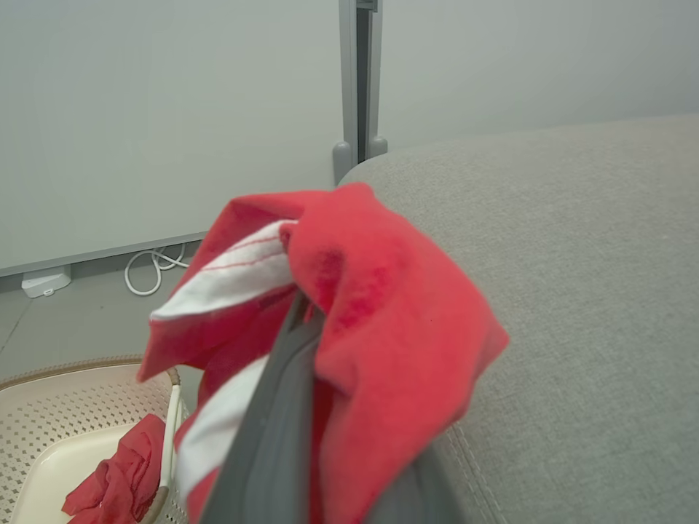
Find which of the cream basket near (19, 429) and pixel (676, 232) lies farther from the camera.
the cream basket near (19, 429)

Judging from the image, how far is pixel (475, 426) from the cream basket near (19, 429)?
~60.9 cm

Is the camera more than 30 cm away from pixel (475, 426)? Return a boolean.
false

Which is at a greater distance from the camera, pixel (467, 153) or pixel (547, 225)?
pixel (467, 153)

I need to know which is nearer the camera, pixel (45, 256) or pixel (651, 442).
pixel (651, 442)

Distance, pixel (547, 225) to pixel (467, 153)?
~15.9 cm

